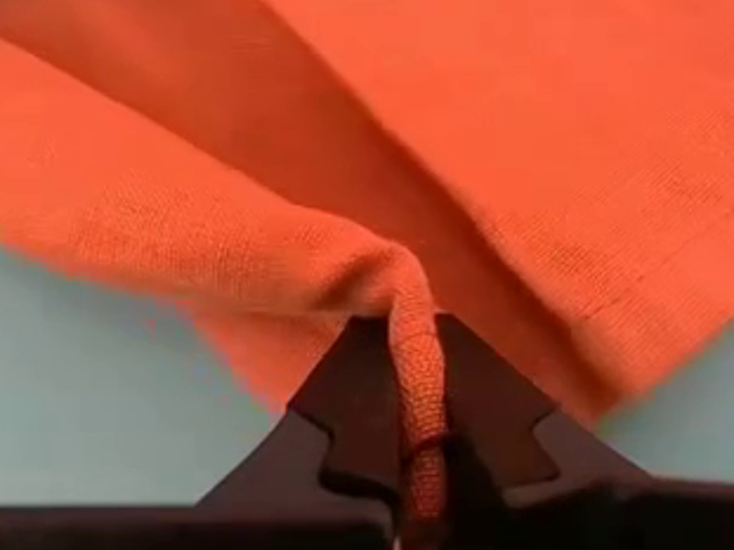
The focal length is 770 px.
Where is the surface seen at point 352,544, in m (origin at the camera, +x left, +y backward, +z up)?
(0.001, -0.035, -0.012)

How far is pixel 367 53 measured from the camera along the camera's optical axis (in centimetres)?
16.5

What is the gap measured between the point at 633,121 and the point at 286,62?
7.5 cm

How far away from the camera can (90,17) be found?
0.589 feet

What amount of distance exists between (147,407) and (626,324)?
0.10 m

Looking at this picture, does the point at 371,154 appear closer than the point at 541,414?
No

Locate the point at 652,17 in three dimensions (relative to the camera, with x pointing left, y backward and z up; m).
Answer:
(-0.060, -0.162, 0.055)

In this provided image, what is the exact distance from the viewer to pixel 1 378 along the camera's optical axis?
0.545 ft

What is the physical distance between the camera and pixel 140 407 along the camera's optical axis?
159 millimetres

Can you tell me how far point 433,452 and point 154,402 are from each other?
9.4 cm

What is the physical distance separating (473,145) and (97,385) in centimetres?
9.4

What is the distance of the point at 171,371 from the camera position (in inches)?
6.25

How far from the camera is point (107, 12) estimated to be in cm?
17.9

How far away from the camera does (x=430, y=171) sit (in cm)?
15.6

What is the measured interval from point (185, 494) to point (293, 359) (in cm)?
3.5

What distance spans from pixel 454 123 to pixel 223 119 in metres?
0.05

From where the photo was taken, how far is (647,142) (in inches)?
6.02

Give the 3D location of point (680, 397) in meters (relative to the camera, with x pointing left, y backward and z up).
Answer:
(-0.055, -0.140, -0.021)

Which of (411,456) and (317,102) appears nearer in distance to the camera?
(411,456)

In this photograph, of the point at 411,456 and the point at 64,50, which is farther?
the point at 64,50

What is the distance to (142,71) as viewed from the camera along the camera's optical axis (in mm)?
175
